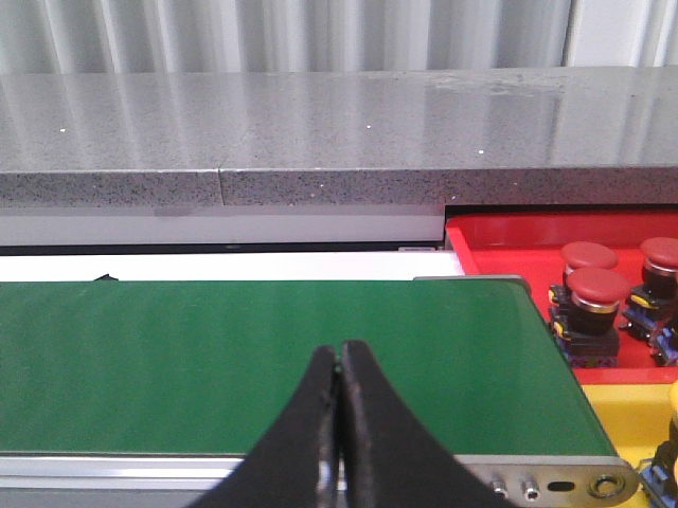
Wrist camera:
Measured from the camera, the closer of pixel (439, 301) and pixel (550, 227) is pixel (439, 301).
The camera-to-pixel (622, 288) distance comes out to 33.5 cm.
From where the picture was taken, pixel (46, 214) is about 53.7 cm away.
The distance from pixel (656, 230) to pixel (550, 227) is 10.4 cm.
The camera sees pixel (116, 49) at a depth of 94.3 cm.
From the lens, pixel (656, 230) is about 52.3 cm away.
